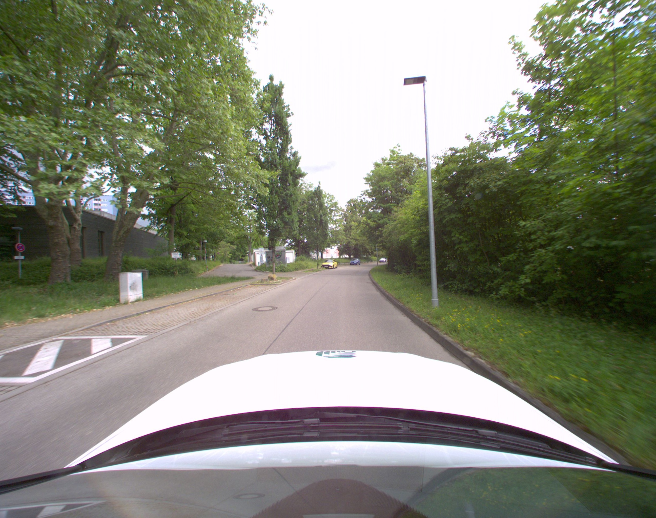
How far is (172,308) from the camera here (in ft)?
25.8

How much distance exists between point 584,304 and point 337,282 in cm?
1202

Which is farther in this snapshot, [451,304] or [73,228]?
[73,228]

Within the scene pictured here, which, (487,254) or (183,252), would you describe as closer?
(487,254)

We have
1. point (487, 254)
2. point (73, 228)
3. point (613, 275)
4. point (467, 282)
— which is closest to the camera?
point (613, 275)

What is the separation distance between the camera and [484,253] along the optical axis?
818cm

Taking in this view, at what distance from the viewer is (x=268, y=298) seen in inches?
386

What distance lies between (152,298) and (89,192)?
15.5ft

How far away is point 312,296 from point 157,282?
10.1m

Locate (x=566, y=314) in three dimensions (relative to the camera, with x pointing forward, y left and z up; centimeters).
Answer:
(493, -471, -114)

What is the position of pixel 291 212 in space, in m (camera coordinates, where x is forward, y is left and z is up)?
(17.38, 2.90, 3.16)

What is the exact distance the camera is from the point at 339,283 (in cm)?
1582

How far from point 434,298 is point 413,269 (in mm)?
9548

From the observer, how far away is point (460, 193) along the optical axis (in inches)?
288

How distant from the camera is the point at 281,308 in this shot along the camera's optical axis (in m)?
7.73

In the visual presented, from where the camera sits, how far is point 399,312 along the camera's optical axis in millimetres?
7015

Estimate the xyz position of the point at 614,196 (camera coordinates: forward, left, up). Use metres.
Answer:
(3.92, -4.49, 0.96)

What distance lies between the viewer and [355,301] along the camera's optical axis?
8964 millimetres

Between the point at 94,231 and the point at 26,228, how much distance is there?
4.56 meters

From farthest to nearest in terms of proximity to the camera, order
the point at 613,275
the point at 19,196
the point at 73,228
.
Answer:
1. the point at 73,228
2. the point at 19,196
3. the point at 613,275

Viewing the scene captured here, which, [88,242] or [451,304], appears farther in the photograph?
[88,242]

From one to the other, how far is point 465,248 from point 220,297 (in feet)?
31.1

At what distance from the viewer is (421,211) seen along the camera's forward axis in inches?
388
